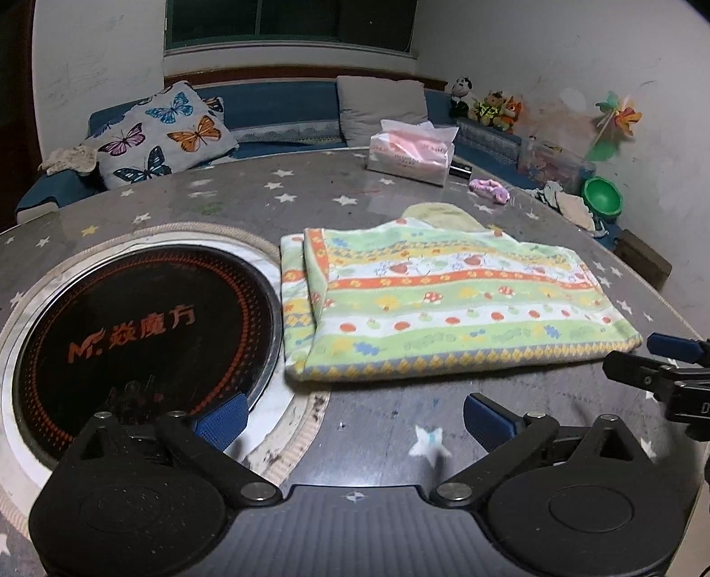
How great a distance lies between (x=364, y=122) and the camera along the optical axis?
5.707ft

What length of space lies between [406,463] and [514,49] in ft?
8.056

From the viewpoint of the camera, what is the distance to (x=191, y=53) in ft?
5.309

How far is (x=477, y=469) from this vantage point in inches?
2.52

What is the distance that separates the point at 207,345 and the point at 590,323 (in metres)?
0.297

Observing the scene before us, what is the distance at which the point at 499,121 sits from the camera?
1892mm

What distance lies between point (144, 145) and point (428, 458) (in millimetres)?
1478

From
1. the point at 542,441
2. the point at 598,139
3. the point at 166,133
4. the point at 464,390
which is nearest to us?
the point at 542,441

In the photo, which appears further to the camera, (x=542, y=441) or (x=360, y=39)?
(x=360, y=39)

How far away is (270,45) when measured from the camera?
6.065 feet

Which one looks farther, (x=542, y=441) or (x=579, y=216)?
(x=579, y=216)

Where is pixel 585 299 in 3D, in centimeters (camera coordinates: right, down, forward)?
(22.0, 0.6, 26.7)

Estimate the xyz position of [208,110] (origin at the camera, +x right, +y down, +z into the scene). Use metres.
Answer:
(-0.673, -0.841, 1.302)

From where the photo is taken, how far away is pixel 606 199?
1.373 meters

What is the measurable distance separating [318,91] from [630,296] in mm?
1823

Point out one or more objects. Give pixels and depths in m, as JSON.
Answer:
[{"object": "tissue box", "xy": [411, 155], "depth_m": 0.459}, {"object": "grey star-patterned table", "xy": [245, 194], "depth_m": 0.390}, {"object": "purple scrunchie", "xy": [490, 189], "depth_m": 0.459}, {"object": "round black induction hob", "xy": [137, 321], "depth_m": 0.216}]

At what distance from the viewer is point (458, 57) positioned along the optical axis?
2051 millimetres

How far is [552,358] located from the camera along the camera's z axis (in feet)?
0.680
